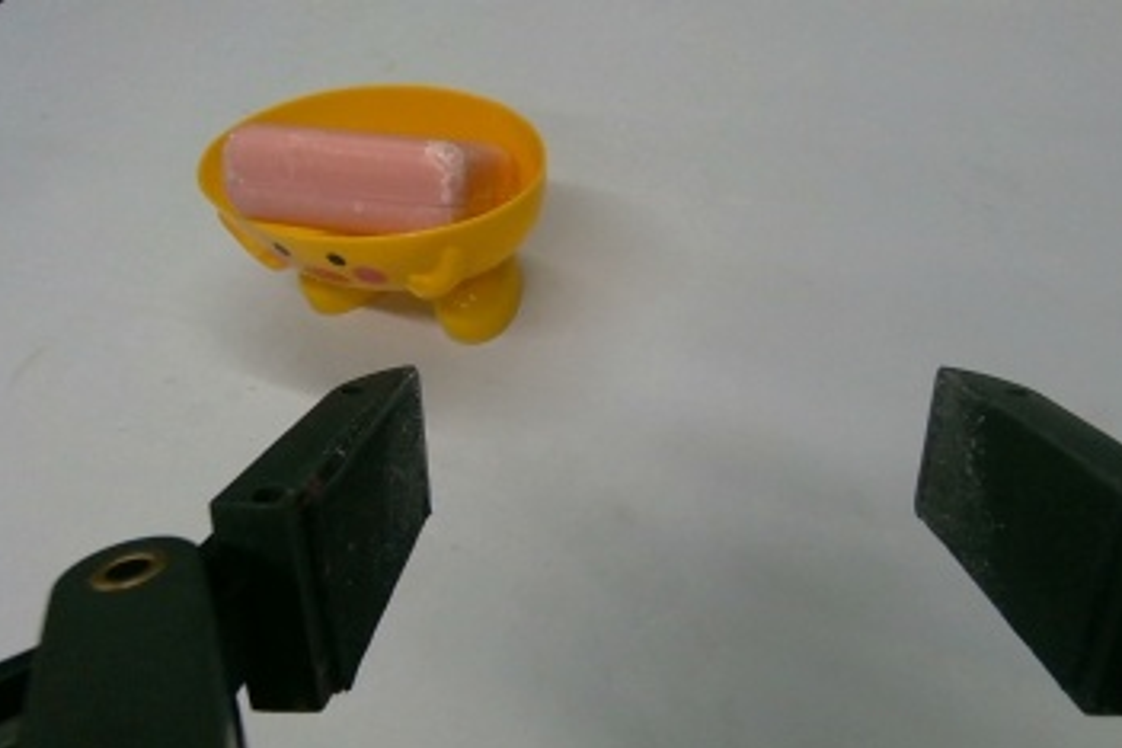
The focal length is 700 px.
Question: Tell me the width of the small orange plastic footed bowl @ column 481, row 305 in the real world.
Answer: It's about 8 centimeters across.

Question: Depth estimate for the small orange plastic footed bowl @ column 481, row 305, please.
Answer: Maybe 24 centimeters.

